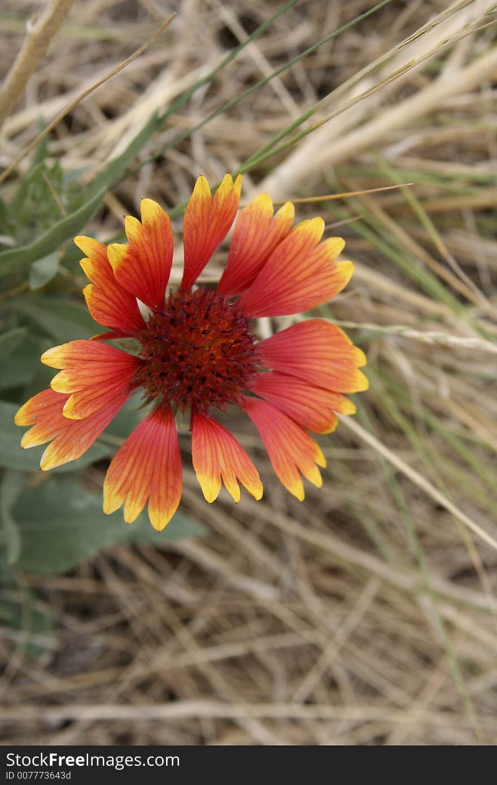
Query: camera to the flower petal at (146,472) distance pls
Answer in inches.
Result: 6.9 inches
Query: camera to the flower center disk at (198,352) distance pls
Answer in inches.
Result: 7.3 inches
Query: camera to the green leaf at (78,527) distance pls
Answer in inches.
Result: 9.6 inches
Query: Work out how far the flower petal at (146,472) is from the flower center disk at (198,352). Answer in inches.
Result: 1.0 inches
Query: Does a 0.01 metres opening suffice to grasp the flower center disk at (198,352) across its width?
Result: no
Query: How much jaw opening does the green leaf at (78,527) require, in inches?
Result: 0.8 inches
